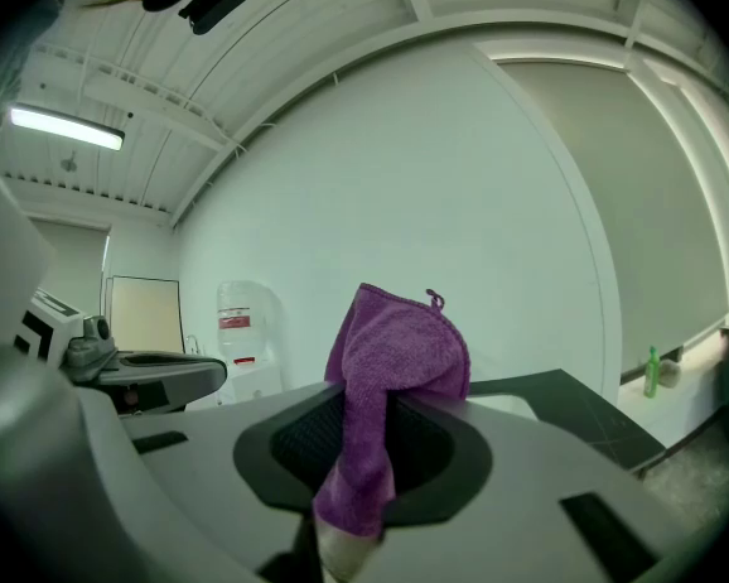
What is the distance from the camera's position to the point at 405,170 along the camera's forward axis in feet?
2.352

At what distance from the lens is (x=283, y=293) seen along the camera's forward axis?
39.63 inches

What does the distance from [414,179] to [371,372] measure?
81.1cm

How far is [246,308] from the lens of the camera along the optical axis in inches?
36.26

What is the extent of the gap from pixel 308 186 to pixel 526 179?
1030 millimetres

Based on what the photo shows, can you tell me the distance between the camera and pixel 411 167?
70.4 cm

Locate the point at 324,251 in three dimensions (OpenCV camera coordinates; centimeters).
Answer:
(-19.1, -19.1, 89.4)

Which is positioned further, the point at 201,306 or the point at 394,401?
the point at 201,306

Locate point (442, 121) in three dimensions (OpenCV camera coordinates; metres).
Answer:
(0.343, -0.744, 0.635)

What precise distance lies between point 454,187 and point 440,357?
756 millimetres

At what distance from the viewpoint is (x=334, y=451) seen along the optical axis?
8.1cm

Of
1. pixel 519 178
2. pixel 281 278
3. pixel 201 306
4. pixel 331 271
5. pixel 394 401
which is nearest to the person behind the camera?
pixel 394 401

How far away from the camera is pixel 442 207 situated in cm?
65.6

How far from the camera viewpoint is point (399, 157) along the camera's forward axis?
28.63 inches

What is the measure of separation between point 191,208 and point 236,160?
50.47 inches

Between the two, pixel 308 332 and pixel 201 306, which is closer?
pixel 308 332

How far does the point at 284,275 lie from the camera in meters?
1.009

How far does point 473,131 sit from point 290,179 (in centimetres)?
101.6

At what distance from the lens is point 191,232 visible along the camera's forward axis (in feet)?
6.053

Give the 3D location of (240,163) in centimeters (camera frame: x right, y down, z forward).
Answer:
(-115.4, -119.1, 137.9)

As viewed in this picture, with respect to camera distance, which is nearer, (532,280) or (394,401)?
(394,401)

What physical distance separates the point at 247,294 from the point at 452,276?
100.1 centimetres

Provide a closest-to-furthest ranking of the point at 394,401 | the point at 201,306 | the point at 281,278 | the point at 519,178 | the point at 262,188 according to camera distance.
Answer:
the point at 394,401 < the point at 519,178 < the point at 281,278 < the point at 262,188 < the point at 201,306
